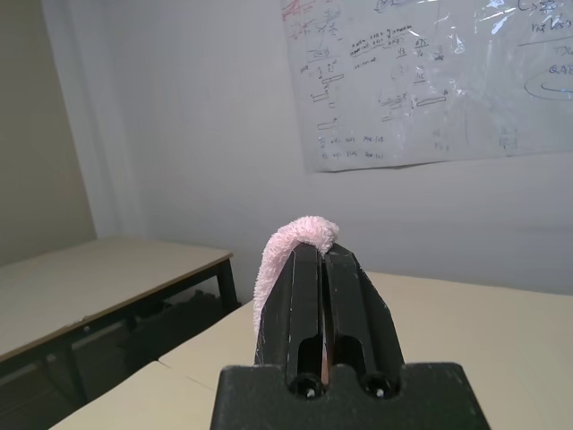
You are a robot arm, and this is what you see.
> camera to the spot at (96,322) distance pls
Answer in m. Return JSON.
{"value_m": 1.00}
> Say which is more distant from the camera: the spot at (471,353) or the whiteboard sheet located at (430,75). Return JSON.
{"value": "whiteboard sheet located at (430,75)"}
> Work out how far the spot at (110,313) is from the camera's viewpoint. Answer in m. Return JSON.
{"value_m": 1.03}
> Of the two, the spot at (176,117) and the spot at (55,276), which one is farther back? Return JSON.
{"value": "spot at (176,117)"}
